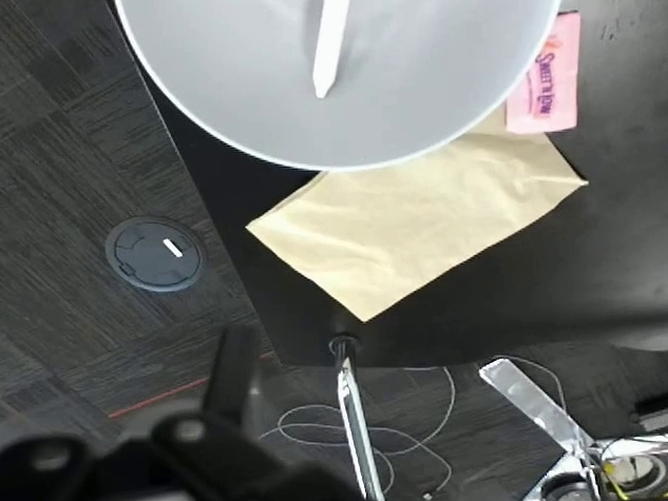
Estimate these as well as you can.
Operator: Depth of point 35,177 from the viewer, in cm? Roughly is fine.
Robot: That's 164 centimeters.
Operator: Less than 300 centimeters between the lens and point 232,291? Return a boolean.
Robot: true
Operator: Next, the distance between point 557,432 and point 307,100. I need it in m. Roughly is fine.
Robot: They're about 2.07 meters apart.
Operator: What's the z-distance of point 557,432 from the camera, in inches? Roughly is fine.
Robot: Maybe 88 inches.
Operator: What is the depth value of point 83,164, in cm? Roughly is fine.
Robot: It's about 162 centimeters away.
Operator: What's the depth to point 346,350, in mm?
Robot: Its depth is about 507 millimeters.
